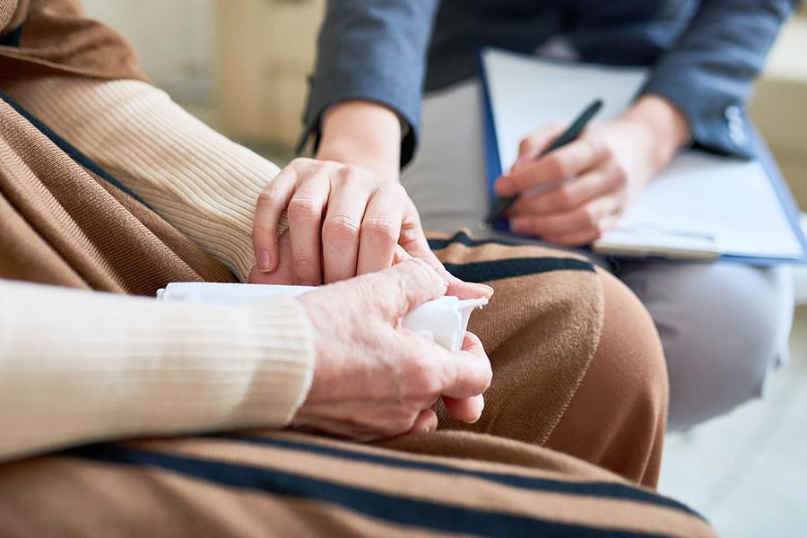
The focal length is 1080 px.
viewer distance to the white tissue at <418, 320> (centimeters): 48.8
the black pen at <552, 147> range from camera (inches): 27.8
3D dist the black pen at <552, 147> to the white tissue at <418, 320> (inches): 10.2
